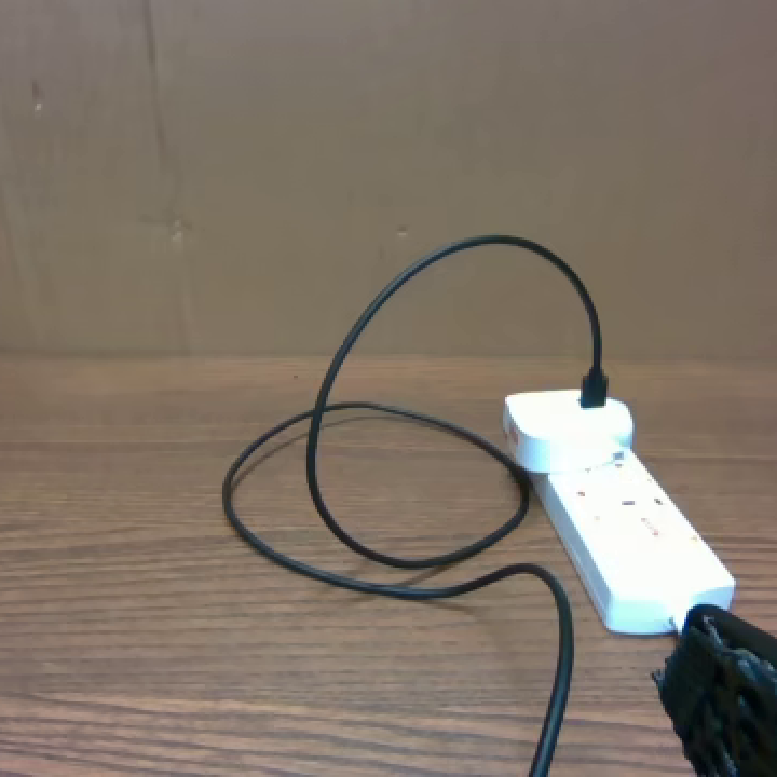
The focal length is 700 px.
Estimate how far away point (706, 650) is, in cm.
8.9
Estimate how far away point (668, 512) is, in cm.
36.9
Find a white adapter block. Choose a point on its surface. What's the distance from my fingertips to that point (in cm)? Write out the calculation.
Where the fingertips would meet: pixel (335, 643), depth ≈ 9.5 cm
White adapter block: pixel (652, 573), depth ≈ 32.9 cm
Ahead = object depth - fingertip depth = 32.9 - 9.5 = 23.4 cm
Right of the fingertips ≈ 14.9 cm
Down from the fingertips ≈ 5.4 cm
Straight-line distance = √(ahead² + right² + down²) = √(23.4² + 14.9² + 5.4²) = 28.3 cm
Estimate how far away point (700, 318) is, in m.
0.592
